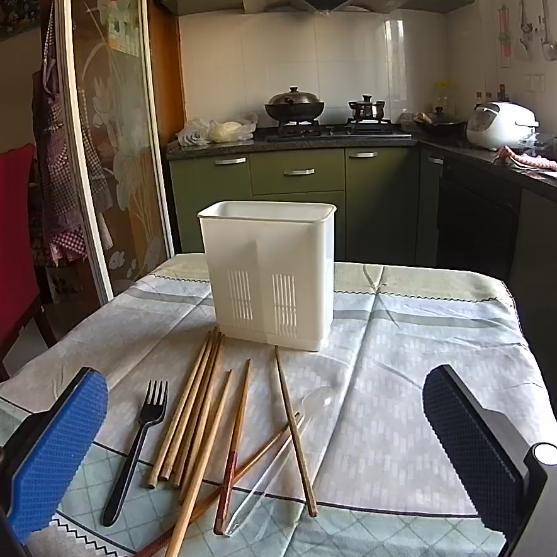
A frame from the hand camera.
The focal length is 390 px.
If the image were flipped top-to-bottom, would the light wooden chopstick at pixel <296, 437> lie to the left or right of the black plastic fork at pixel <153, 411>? right
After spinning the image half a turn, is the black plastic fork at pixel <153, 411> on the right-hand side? yes
